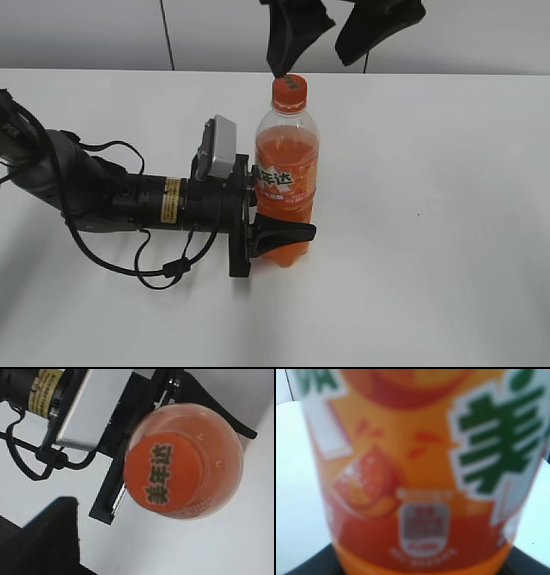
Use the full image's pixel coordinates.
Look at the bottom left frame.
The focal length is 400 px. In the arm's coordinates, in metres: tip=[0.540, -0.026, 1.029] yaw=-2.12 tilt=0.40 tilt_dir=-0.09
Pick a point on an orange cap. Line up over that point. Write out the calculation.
Orange cap: pixel (164, 472)
Going straight down, the gripper lands at: (193, 504)
Error right in the image ~ -0.011 m
Error up in the image ~ 0.012 m
Image right, in the arm's axes = (cos(yaw), sin(yaw)) = (cos(-2.12), sin(-2.12)) = (-0.522, -0.853)
Image up, in the arm's axes = (-sin(yaw), cos(yaw)) = (0.853, -0.522)
Move = error right * image right + error up * image up = -0.011 * (-0.522, -0.853) + 0.012 * (0.853, -0.522) = (0.016, 0.003) m
Target = tip + move = (0.540, -0.026) + (0.016, 0.003) = (0.556, -0.023) m
Length of the move = sqrt(0.016**2 + 0.003**2) = 0.016 m
Lined up already (within 0.02 m)? 0.016 < 0.02, so yes
